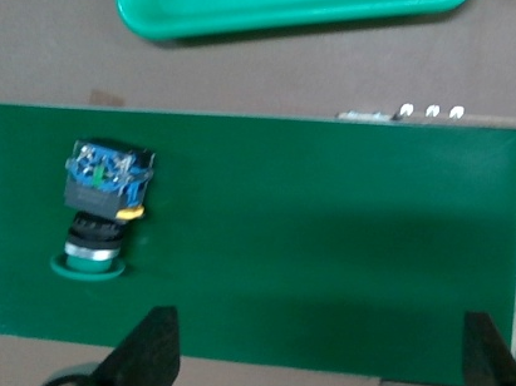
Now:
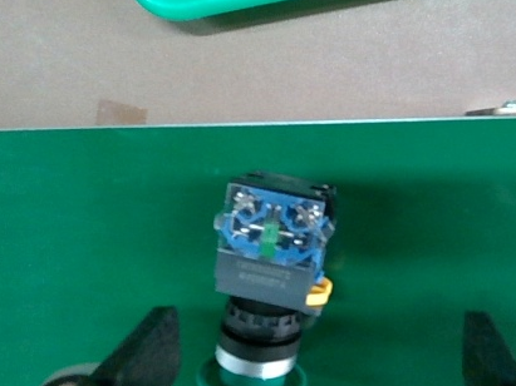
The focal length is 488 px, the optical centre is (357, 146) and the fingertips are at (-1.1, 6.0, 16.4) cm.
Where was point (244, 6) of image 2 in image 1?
[196, 33]
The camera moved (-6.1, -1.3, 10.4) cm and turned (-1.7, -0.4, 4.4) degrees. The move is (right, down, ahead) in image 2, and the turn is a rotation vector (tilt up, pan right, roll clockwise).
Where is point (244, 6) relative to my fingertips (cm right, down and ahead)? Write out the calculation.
In image 1: (196, 33)
Lens distortion: small
With the camera's turn undone = (196, 33) rotated by (1.7, 0.4, -4.4) degrees = (190, 31)
Parallax in x = 190 - 244 = -54 px
Pixels from centre = 190 - 357 = -167 px
Depth = (focal length * move right - pixels from centre * move ahead) / parallax = (488 * (-6.1) - (-167) * 10.4) / (-54) = (-2976.8 - (-1736.8)) / (-54) = -1240 / (-54) = 23.0 cm
Right of the camera = (x - centre x) * depth / focal length = (244 - 357) * 23.0 / 488 = -5.3 cm
Down from the camera = (y - centre y) * depth / focal length = (6 - 146) * 23.0 / 488 = -6.6 cm
From the fingertips = (right, down, depth) - fingertips = (-5.3, -6.6, 23.0) - (-1.1, 6.0, 16.4) = (-4.2, -12.6, 6.6) cm
Between the fingers? no
